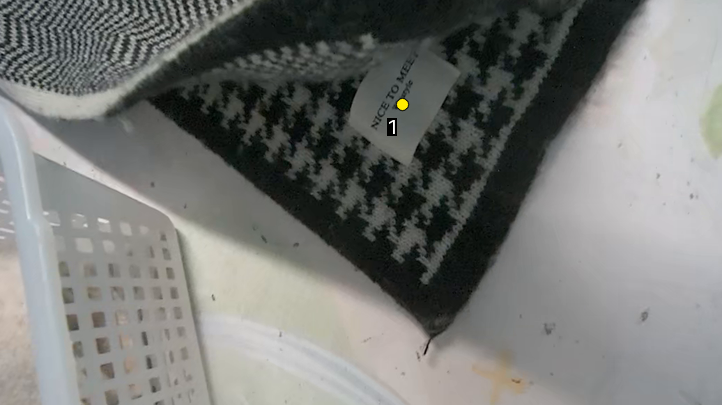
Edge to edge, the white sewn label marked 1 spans 4.2 centimetres.
